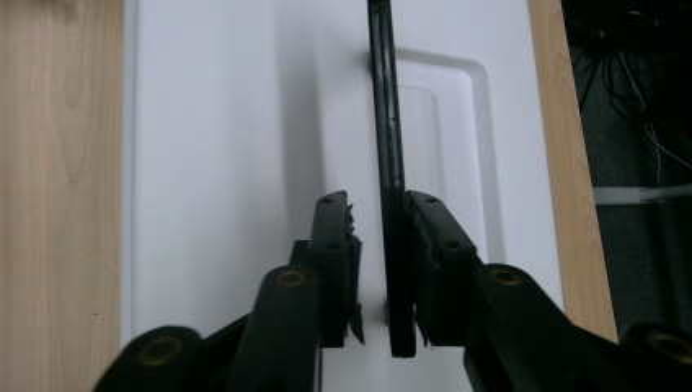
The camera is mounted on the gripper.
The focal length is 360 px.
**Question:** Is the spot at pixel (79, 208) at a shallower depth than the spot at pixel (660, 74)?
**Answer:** Yes.

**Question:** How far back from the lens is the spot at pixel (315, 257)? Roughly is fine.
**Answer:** 3 inches.

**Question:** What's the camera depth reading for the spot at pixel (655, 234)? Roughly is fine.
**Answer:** 56 inches.

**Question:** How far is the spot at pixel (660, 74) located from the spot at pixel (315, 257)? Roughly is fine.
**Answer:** 83 inches.

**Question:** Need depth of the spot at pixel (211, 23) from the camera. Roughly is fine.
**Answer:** 8 inches.

